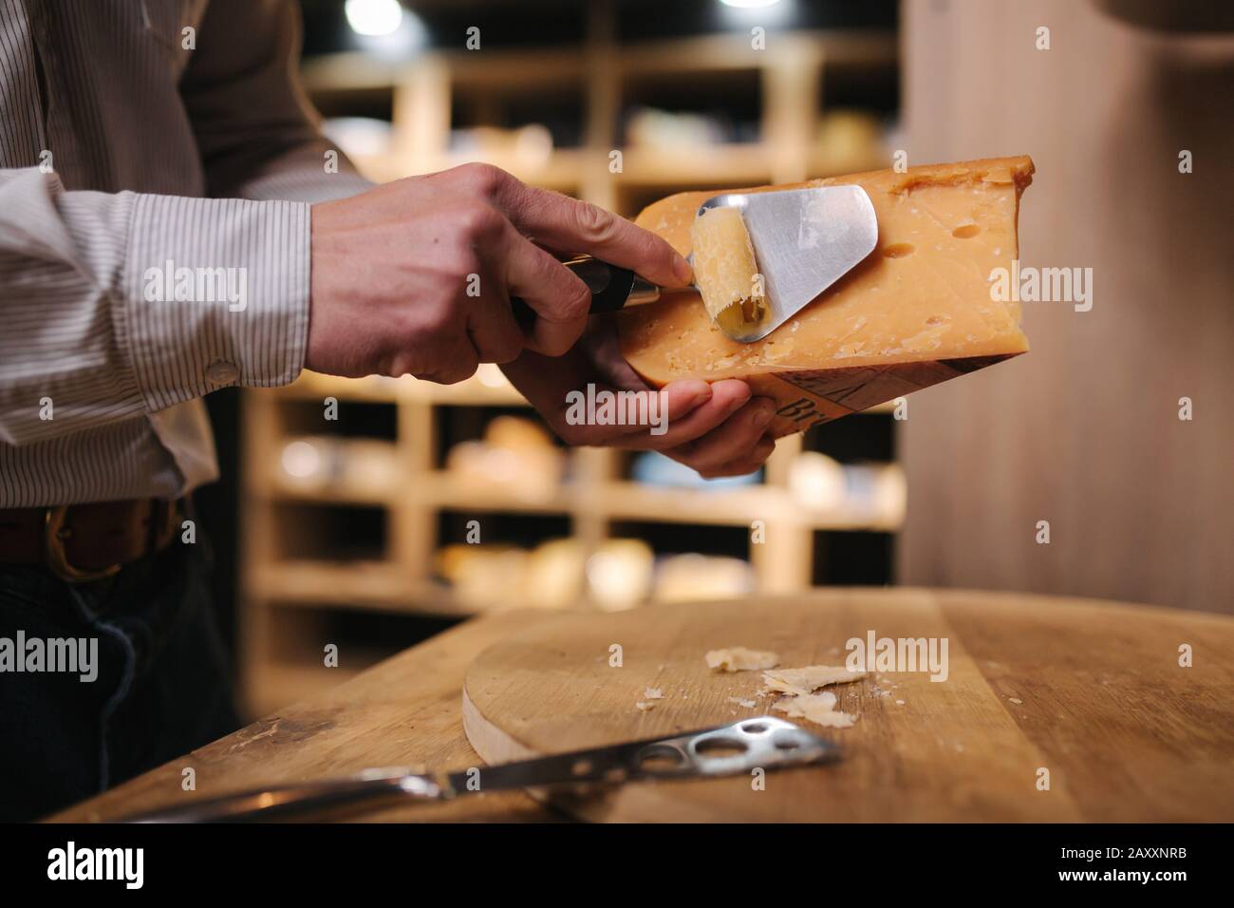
> Estimate the shirt cuff at [214, 294]'s real width, not how big it looks in the image. Measure in millimetres. A rough figure will do. Number only.
102
> How far is the belt buckle at [62, 556] from me, looking through this camera? Measure in millimetres. A rough figure will do. Number only.
710
> Give me the range from the camera to the shirt cuff at [214, 294]. Measure in millimetres. A rough figure will do. Number only.
602
